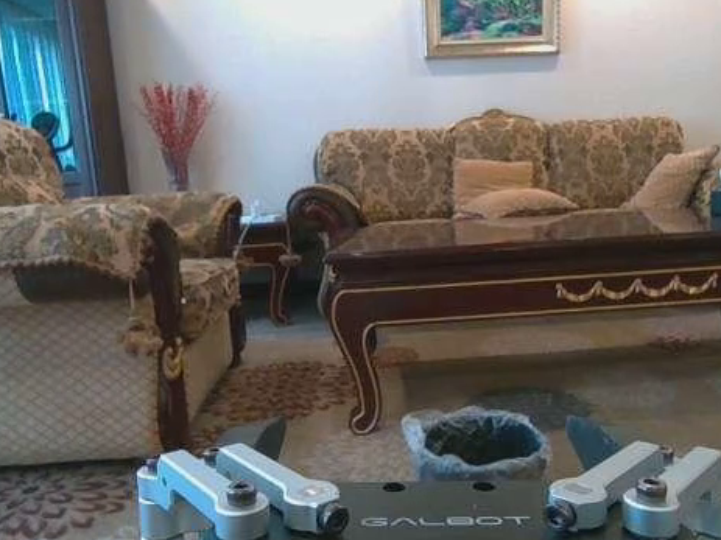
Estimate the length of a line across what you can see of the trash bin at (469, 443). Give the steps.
Physical span ≈ 23.8 cm
Edges: (407, 443), (547, 443)
Span in pixels = 547 - 407 = 140 px
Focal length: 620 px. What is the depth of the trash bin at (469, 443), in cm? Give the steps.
Depth = focal length * physical span / span in pixels = 620 * 23.8 / 140 = 105.4 cm
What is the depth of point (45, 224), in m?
1.289
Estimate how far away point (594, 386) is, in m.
1.985
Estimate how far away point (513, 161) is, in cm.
343.8
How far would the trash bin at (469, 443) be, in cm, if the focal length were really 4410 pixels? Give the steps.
Depth = focal length * physical span / span in pixels = 4410 * 23.8 / 140 = 749.7 cm
